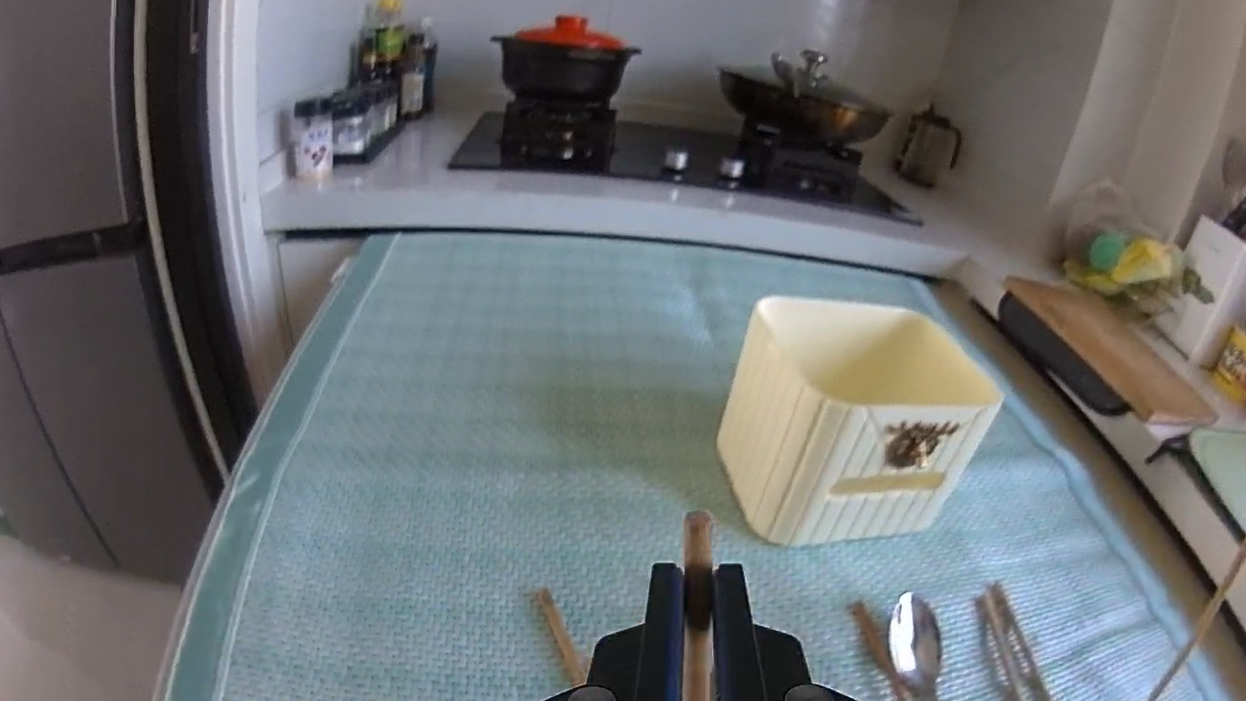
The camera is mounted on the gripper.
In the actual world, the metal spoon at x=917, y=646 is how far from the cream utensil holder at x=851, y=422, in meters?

0.145 meters

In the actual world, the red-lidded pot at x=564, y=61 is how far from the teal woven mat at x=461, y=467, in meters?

0.694 meters

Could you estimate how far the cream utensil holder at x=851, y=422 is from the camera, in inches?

13.2 inches

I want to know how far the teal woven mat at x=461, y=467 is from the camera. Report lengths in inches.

15.7 inches

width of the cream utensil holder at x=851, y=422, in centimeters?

18.7 centimeters

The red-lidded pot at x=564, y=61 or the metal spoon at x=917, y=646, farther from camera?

the red-lidded pot

